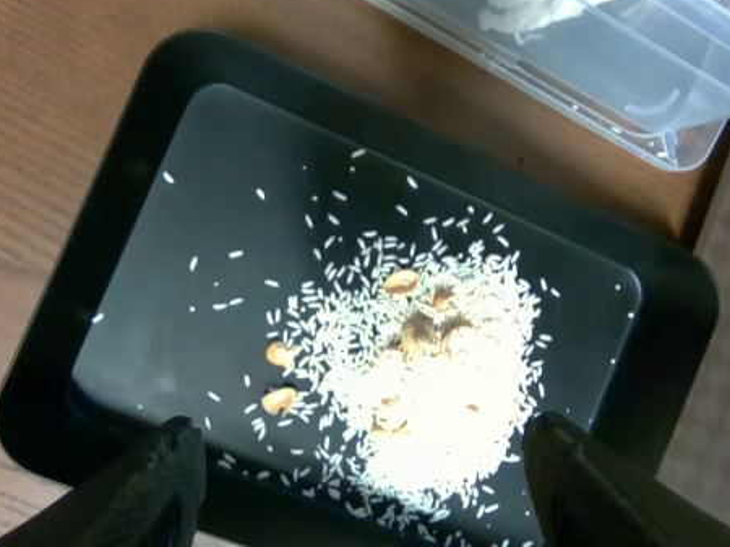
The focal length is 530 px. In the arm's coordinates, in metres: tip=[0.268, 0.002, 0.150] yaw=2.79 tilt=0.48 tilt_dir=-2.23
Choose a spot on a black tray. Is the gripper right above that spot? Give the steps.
Black tray: at (107, 375)
Going straight down, the gripper lands at: (305, 327)
Offset right in the image ≈ -0.090 m
Offset up in the image ≈ -0.021 m
Image right, in the arm's axes = (cos(yaw), sin(yaw)) = (cos(2.79), sin(2.79)) = (-0.939, 0.344)
Image up, in the arm's axes = (-sin(yaw), cos(yaw)) = (-0.344, -0.939)
Move = offset right × image right + offset up × image up = -0.090 × (-0.939, 0.344) + (-0.021) × (-0.344, -0.939) = (0.092, -0.011) m
Target = tip + move = (0.268, 0.002) + (0.092, -0.011) = (0.360, -0.009) m
Length of the move = √(0.092² + (-0.011)²) = 0.093 m
Lined up (within 0.02 m)? 0.093 ≥ 0.02, so no
